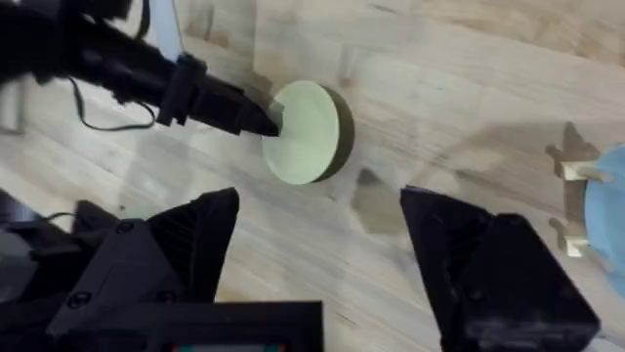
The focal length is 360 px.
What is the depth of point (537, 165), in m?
0.332
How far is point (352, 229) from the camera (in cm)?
40.4
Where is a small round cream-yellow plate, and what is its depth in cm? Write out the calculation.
Pixel: (300, 152)
Opposite edges: (292, 184), (313, 82)
Size in pixels = sqrt((313 - 292)^2 + (184 - 82)^2) = 104 px
True size ≈ 11.4 cm
Depth = focal length * true size / size in pixels = 360 * 11.4 / 104 = 39.5 cm
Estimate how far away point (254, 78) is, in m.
0.437
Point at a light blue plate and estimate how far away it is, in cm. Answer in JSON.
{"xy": [604, 204], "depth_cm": 28.9}
